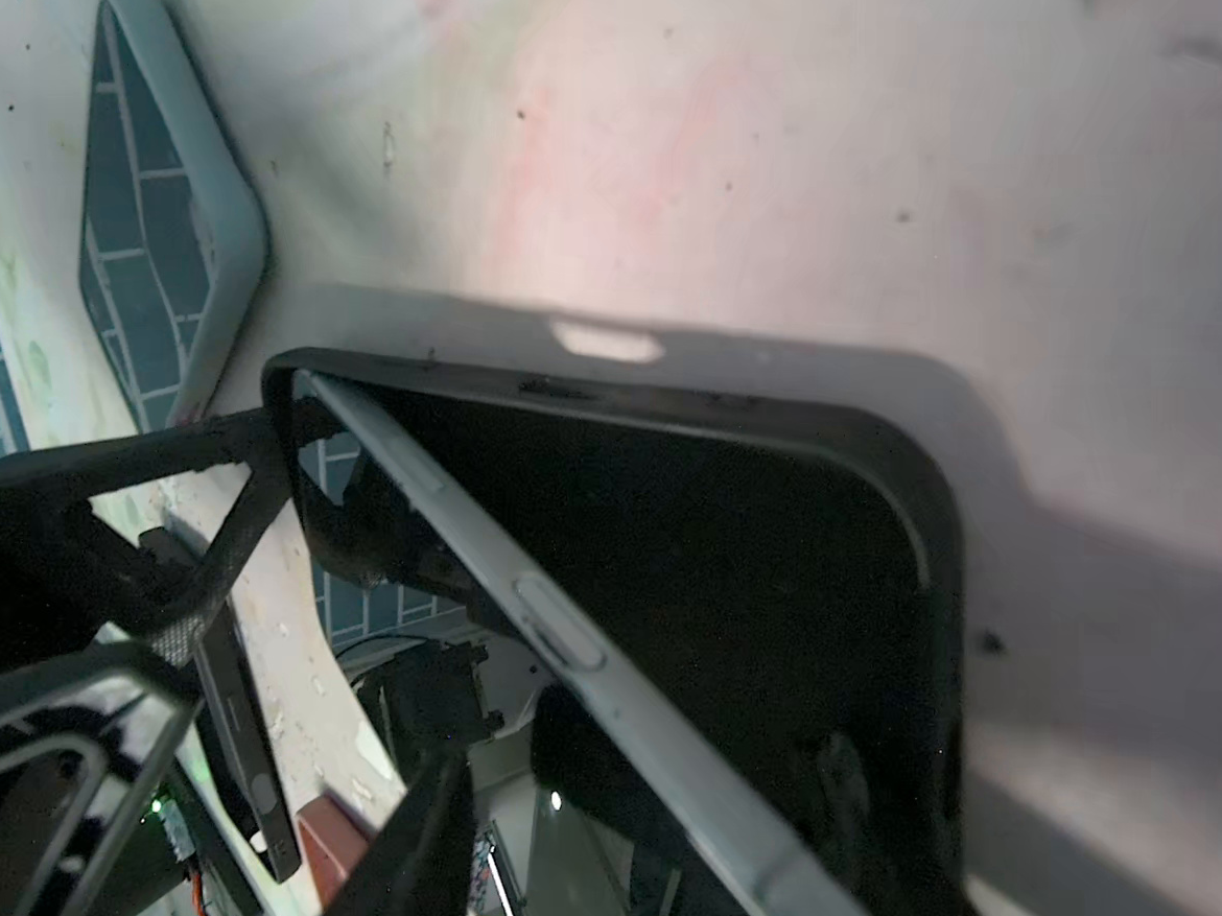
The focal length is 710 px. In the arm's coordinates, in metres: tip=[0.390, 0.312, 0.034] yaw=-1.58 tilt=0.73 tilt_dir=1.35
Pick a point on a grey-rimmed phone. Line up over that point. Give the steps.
Grey-rimmed phone: pixel (168, 209)
Where the gripper would land: (720, 684)
Error right in the image ≈ -0.158 m
Error up in the image ≈ 0.059 m
Image right, in the arm's axes = (cos(yaw), sin(yaw)) = (cos(-1.58), sin(-1.58)) = (-0.009, -1.000)
Image up, in the arm's axes = (-sin(yaw), cos(yaw)) = (1.000, -0.009)
Move = error right × image right + error up × image up = -0.158 × (-0.009, -1.000) + 0.059 × (1.000, -0.009) = (0.060, 0.157) m
Goal = tip + move = (0.390, 0.312) + (0.060, 0.157) = (0.450, 0.469) m
Distance to move = √(0.060² + 0.157²) = 0.168 m
Already lined up (within 0.02 m)? 0.168 ≥ 0.02, so no
